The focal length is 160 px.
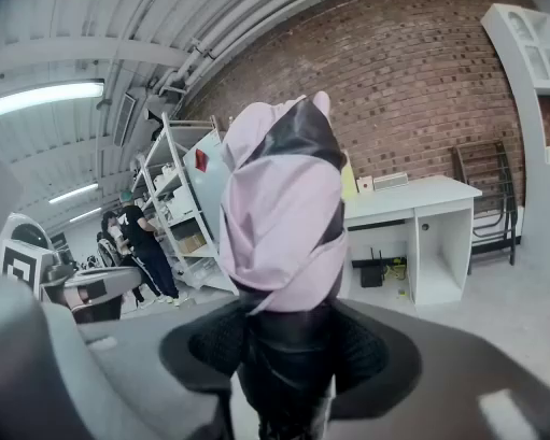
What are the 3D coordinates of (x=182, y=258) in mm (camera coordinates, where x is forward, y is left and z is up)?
(2016, 1235, -514)

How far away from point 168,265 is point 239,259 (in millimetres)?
2563

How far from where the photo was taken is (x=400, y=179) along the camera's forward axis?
0.92 meters

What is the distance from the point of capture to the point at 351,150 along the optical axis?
3.771 feet

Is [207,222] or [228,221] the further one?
[207,222]

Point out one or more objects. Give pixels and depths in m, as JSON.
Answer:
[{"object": "folded pink umbrella", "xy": [279, 212], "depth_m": 0.072}]

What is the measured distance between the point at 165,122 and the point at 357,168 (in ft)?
5.72

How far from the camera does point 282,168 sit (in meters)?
0.07

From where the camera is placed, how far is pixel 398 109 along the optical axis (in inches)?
33.17

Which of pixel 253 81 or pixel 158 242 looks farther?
pixel 158 242

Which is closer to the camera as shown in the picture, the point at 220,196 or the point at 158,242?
the point at 220,196

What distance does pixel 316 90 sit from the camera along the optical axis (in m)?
1.09

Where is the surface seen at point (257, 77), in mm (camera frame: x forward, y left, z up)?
(1289, 197, 1385)

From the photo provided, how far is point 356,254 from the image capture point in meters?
1.37

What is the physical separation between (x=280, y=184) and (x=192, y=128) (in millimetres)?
1859

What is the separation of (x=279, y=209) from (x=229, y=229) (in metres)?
0.03

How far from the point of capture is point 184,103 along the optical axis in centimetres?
185.7

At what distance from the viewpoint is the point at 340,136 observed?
3.775ft
